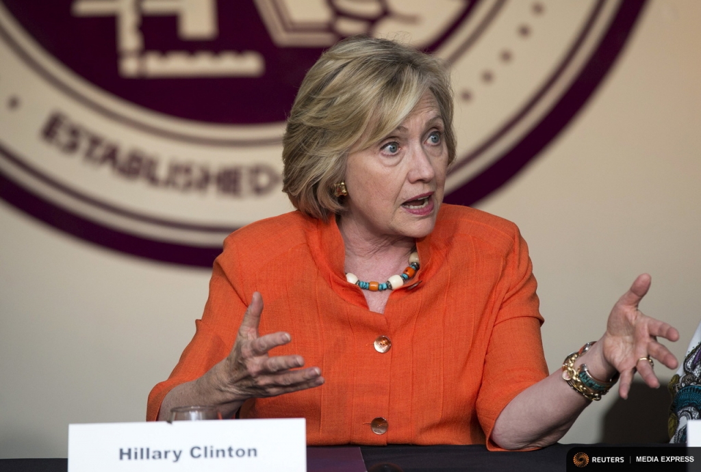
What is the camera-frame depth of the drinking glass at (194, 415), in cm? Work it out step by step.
Edge pixels: (169, 417), (221, 414)
True size across the view: about 6.2 cm
Size in the image = sqrt((221 - 169)^2 + (417 - 414)^2) = 52 px
Focal length: about 5630 px
Depth = focal length * true size / size in the image = 5630 * 6.2 / 52 = 671.3 cm
